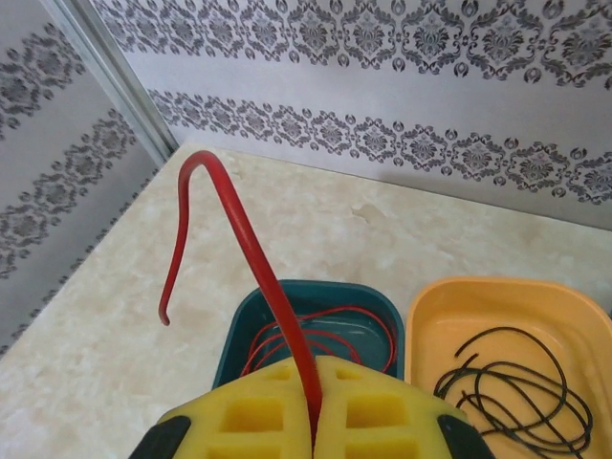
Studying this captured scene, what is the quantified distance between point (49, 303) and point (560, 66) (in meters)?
0.647

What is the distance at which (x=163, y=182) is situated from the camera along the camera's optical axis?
61.2 cm

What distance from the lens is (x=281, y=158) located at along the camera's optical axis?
578 mm

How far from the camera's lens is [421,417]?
6.3 cm

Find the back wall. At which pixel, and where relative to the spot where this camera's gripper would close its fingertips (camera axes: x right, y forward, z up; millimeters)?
(402, 86), offset (99, 297, 188)

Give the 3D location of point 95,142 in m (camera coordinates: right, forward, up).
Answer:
(-0.326, 0.576, 0.141)

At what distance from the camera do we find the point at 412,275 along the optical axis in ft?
1.411

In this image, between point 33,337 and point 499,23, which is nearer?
point 499,23

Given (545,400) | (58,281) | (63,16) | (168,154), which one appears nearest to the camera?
(545,400)

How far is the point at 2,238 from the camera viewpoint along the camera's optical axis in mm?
494

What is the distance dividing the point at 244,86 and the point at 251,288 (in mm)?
262

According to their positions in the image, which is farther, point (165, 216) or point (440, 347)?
point (165, 216)

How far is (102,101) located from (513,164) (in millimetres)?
574

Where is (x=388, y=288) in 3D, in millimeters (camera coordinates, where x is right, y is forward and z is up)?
(94, 428, -62)

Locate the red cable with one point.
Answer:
[253, 258]

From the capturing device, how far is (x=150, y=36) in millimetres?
492

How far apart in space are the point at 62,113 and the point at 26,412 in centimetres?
38.7

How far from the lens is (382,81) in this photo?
39.6 cm

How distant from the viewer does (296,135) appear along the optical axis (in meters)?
0.523
